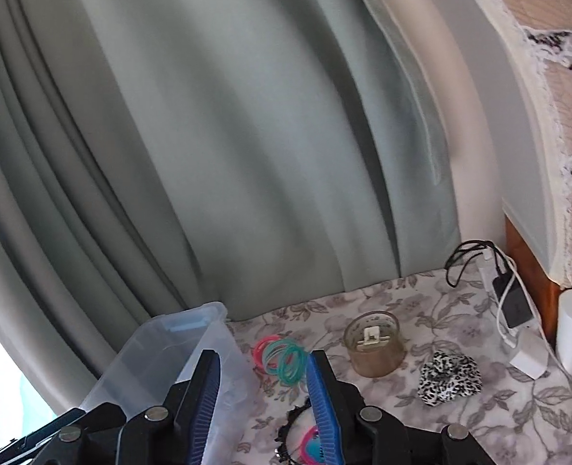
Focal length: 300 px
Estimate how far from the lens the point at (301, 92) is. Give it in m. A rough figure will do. 0.39 meters
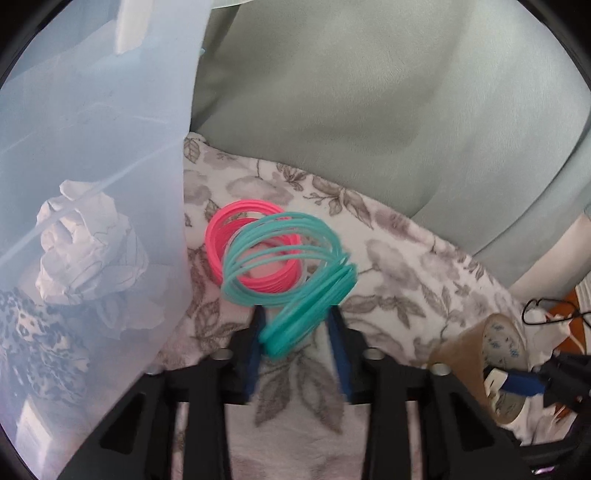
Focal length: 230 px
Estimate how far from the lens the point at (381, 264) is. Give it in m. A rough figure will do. 0.20 meters
